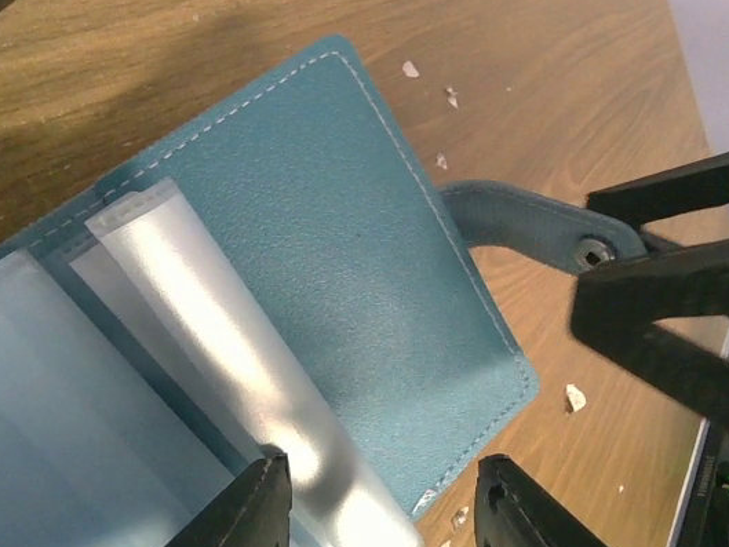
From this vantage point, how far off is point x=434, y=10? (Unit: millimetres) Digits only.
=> 195
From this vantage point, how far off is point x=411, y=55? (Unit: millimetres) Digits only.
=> 182
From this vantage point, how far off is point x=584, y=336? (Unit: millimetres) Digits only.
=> 106
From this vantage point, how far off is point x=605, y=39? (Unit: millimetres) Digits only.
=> 309
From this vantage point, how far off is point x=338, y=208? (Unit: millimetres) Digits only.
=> 114
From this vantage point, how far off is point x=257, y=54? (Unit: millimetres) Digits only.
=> 138
